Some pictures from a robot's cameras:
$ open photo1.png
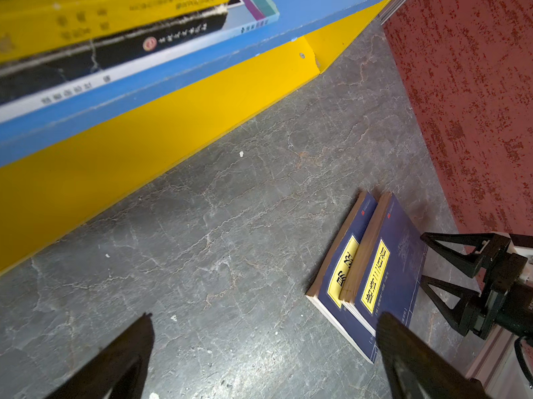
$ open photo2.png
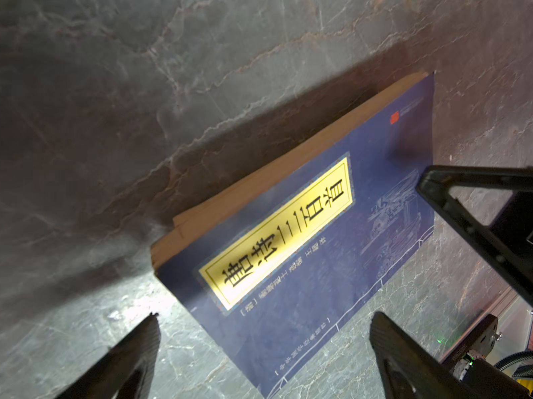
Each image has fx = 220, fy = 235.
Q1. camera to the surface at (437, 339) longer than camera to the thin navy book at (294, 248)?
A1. Yes.

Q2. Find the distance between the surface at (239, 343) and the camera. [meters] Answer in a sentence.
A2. From where the picture was taken, the surface at (239, 343) is about 0.118 metres away.

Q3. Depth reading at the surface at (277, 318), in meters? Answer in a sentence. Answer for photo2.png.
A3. The surface at (277, 318) appears at a camera distance of 0.127 metres.

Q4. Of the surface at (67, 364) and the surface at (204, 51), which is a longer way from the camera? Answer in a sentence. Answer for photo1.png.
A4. From the camera's viewpoint, the farther of the surface at (67, 364) and the surface at (204, 51) is the surface at (67, 364).

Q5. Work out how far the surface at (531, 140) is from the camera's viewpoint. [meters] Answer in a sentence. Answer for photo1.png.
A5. From the look of it, the surface at (531, 140) is 0.424 metres from the camera.

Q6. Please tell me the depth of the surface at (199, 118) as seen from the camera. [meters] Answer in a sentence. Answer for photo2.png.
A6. Seen from the camera, the surface at (199, 118) lies at a depth of 0.111 metres.

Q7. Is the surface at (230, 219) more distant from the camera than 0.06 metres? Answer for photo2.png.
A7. Yes.

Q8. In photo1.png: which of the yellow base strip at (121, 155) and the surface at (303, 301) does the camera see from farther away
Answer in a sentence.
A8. Seen from the camera, of the yellow base strip at (121, 155) and the surface at (303, 301) the further one is the surface at (303, 301).

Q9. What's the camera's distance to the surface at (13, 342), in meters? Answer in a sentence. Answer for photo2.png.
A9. The distance from the camera to the surface at (13, 342) is 0.096 metres.

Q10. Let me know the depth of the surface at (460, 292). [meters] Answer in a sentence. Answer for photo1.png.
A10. The distance from the camera to the surface at (460, 292) is 0.351 metres.

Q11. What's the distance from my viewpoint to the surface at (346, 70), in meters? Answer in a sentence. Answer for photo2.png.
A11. From the look of it, the surface at (346, 70) is 0.144 metres from the camera.

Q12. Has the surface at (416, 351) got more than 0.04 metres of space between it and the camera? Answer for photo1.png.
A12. Yes.

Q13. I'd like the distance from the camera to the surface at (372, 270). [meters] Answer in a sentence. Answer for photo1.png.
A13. The depth of the surface at (372, 270) is 0.305 metres.

